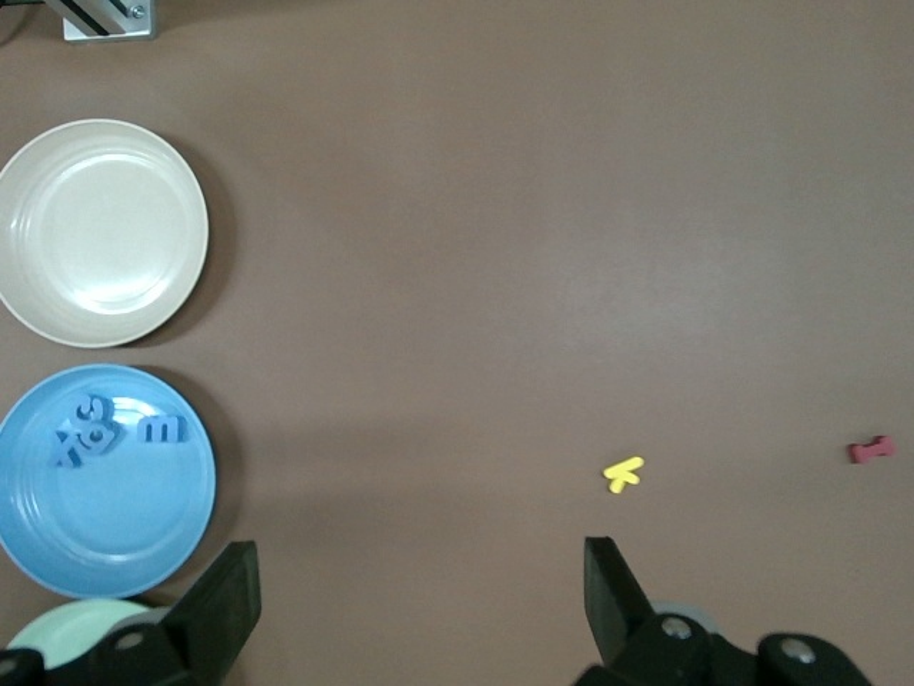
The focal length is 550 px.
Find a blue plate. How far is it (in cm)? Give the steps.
Pixel: (106, 453)
Endpoints: (107, 365), (107, 596)
Apparent span = 596 - 365 = 231 px
Physical span ~ 19.7 cm
Depth = focal length * physical span / apparent span = 550 * 19.7 / 231 = 46.9 cm
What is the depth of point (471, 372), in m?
0.482
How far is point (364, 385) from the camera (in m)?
0.485
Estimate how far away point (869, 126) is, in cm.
47.8
